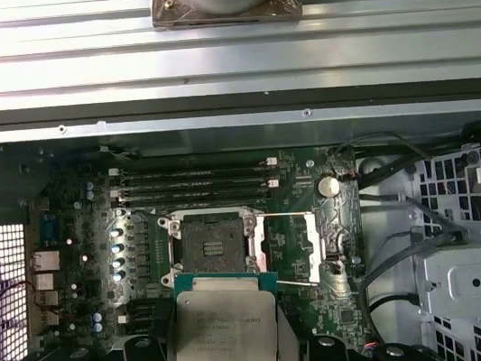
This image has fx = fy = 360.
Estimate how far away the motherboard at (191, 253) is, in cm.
33.0
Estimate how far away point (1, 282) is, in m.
0.272
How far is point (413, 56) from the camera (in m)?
0.370
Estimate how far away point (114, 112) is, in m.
0.202
